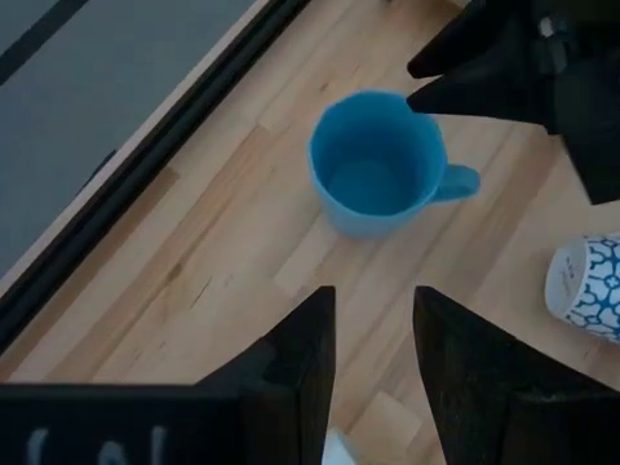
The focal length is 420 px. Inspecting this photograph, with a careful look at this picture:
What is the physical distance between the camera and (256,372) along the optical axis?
6.3cm

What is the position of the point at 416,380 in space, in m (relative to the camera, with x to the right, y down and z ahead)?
(0.084, 0.116, 0.321)

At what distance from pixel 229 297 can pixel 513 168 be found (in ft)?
0.879

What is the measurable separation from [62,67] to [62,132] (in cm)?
22.1

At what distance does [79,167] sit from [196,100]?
108.8 cm

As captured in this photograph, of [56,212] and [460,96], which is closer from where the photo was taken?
[460,96]

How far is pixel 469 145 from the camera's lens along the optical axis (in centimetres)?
36.3

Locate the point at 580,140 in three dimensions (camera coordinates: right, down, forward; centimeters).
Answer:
(9.6, -3.3, 14.1)

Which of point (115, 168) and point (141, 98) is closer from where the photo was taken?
point (115, 168)

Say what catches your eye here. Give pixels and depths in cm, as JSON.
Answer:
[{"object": "light blue mug", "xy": [372, 164], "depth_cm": 34.6}]

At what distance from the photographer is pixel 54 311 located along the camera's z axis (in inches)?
13.52

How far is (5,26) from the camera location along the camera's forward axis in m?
1.403

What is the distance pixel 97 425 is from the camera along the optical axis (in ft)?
0.117

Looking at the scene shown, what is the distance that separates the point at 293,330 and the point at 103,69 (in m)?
1.520

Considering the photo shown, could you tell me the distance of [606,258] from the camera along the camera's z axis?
26.8cm

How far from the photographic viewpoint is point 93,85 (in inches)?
52.86

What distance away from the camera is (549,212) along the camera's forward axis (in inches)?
13.65

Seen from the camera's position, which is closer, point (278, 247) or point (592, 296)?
point (592, 296)
